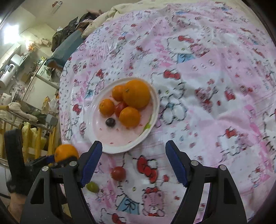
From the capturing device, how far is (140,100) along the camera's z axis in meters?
0.22

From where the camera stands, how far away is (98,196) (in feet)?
0.63

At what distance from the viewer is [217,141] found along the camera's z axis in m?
0.14

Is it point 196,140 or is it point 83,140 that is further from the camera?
point 83,140

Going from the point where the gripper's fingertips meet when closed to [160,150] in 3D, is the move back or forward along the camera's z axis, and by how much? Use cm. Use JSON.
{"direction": "forward", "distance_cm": 4.9}

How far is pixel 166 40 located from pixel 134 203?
45.6cm

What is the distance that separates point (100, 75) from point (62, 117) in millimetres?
274

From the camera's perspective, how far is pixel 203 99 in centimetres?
17.5

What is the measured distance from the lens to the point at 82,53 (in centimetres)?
45.2

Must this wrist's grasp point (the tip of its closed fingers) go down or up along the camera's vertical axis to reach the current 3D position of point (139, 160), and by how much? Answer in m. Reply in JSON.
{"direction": "down", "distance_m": 0.054}

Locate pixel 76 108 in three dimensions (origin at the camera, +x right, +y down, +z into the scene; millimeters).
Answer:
(-204, -22, 342)

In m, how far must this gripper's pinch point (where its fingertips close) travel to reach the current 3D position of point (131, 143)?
0.07

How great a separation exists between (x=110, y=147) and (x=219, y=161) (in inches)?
8.45

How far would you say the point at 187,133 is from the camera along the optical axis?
16.6 cm

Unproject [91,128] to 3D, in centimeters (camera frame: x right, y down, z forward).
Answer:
(-11.3, 3.7, 26.6)

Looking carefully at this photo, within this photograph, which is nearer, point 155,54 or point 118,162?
point 118,162

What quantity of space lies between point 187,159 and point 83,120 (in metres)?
0.31

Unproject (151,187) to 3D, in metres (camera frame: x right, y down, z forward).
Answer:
(0.032, 0.133, 0.158)

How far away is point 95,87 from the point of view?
1.141ft

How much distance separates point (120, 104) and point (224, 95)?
0.24 metres

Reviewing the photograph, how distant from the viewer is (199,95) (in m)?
0.18

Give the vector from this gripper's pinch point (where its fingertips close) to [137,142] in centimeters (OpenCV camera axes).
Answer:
(0.5, 1.4, 6.1)

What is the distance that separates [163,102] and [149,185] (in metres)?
0.17

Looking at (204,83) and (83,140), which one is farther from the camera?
(83,140)

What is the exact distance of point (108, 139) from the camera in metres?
0.25

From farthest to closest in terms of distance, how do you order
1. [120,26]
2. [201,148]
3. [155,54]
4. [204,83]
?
[120,26] → [155,54] → [204,83] → [201,148]

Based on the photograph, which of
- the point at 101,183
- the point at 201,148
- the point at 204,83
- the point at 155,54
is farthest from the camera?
the point at 155,54
